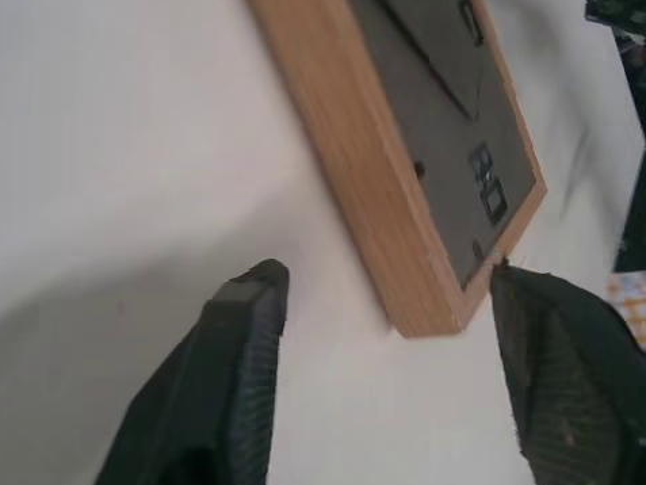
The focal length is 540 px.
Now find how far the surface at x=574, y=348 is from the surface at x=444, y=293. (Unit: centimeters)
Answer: Approx. 8.2 centimeters.
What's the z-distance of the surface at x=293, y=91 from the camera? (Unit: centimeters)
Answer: Approx. 14.4 centimeters.
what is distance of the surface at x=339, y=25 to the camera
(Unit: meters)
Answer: Approx. 0.129 meters.
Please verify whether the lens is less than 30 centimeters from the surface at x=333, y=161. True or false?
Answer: True.
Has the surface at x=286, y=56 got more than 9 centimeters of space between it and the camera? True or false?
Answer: True.
